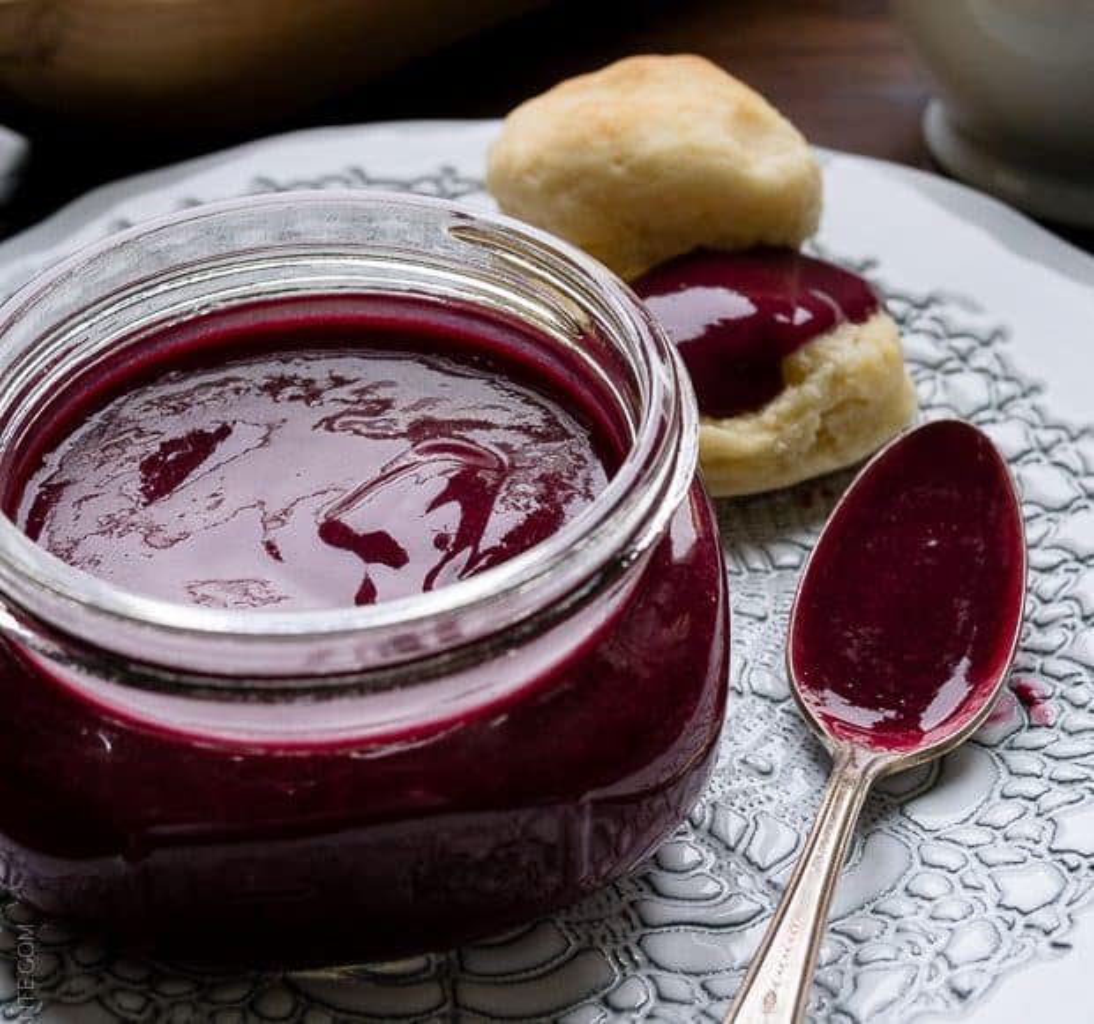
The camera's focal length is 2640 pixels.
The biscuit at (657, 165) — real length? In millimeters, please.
48
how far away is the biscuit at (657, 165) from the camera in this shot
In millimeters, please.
377
